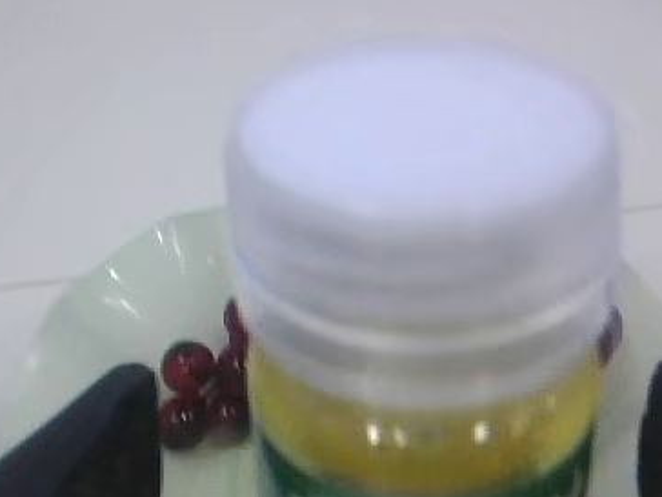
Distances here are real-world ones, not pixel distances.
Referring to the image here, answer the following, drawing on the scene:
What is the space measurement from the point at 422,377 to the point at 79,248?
0.392 m

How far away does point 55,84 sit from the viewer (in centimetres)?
63.0

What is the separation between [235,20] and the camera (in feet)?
2.388

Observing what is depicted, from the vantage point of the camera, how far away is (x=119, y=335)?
0.328m

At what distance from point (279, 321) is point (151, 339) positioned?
25.5 cm

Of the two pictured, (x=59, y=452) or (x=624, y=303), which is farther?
(x=624, y=303)

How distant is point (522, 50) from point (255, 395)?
59.5 cm

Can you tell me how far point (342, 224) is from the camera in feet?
0.258

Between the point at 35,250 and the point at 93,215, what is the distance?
3.6 cm

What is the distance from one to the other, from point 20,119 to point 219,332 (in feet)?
0.998

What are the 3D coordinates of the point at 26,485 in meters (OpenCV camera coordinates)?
(-0.029, 0.023, 0.090)

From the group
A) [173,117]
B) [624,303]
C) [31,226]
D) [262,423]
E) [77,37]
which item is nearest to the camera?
[262,423]

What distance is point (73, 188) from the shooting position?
1.658 ft

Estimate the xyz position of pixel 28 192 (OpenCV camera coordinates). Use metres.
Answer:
(-0.166, -0.032, 0.504)

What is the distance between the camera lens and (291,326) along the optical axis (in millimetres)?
87

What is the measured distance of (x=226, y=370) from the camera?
0.321 m

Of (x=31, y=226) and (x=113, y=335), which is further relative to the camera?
(x=31, y=226)

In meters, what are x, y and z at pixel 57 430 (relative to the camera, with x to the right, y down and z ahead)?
(-0.030, 0.020, 0.101)

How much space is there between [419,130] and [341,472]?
35 mm

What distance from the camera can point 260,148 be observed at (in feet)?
0.281

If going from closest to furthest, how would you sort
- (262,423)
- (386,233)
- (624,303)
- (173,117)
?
1. (386,233)
2. (262,423)
3. (624,303)
4. (173,117)

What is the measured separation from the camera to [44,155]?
1.767ft

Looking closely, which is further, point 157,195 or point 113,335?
point 157,195
